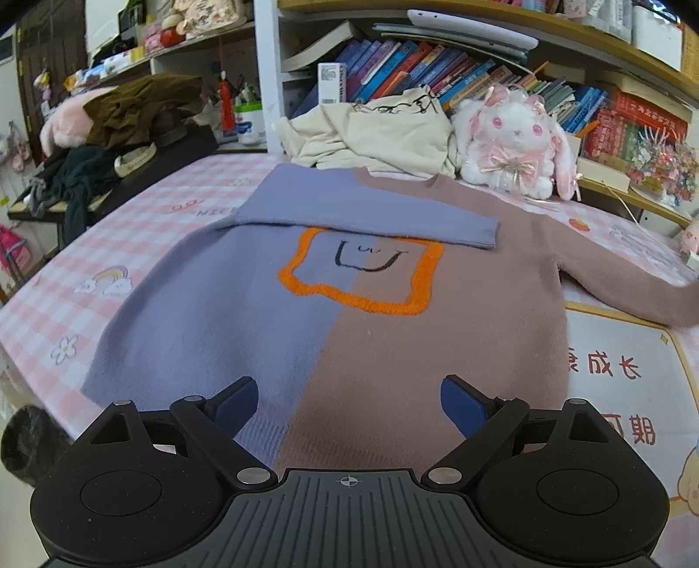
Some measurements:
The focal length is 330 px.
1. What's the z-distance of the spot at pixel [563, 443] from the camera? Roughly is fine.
around 63 mm
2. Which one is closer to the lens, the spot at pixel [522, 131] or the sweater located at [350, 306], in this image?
the sweater located at [350, 306]
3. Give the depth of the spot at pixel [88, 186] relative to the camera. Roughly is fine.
around 449 mm
